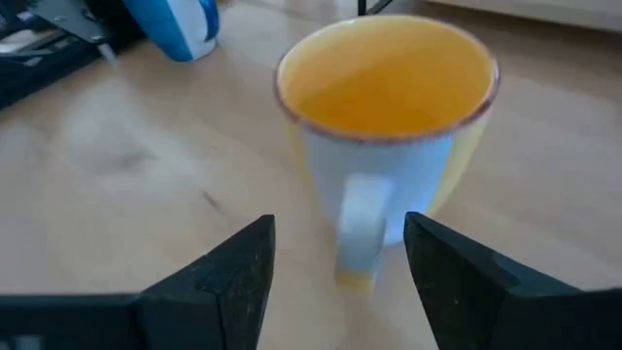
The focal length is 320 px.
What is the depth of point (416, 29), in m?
0.146
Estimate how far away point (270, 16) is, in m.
0.396
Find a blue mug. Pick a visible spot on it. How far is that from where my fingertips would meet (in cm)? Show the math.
Where the fingertips would meet: pixel (341, 229), depth ≈ 10.9 cm
Blue mug: pixel (178, 22), depth ≈ 29.9 cm
Ahead = object depth - fingertip depth = 29.9 - 10.9 = 19.0 cm
Right of the fingertips ≈ -13.7 cm
Down from the fingertips ≈ -16.4 cm
Straight-line distance = √(ahead² + right² + down²) = √(19.0² + (-13.7)² + (-16.4)²) = 28.6 cm
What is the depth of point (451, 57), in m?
0.139
